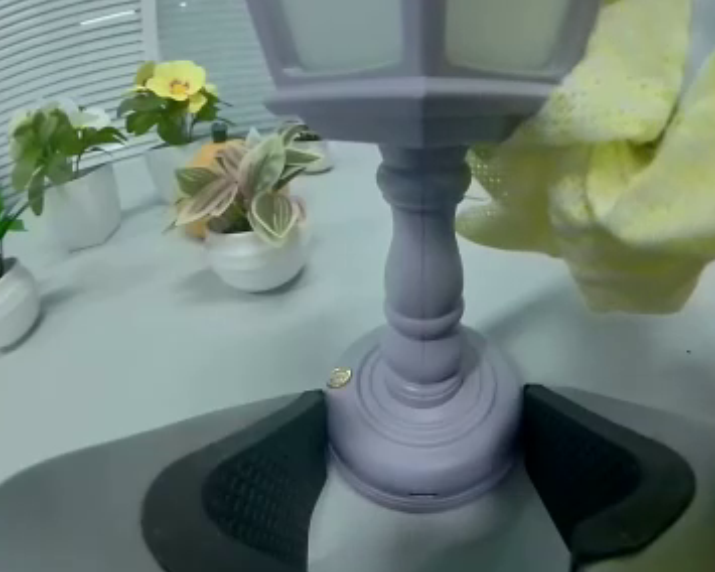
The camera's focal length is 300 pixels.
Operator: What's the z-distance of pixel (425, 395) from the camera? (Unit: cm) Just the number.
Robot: 8.0
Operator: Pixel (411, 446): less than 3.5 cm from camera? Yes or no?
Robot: no
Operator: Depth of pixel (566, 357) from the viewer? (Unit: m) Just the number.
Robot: 0.126
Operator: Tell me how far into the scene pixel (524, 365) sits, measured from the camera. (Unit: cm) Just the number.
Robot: 12.8
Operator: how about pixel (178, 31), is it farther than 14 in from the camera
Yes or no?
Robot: yes
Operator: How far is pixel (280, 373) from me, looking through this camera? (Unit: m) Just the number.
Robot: 0.142
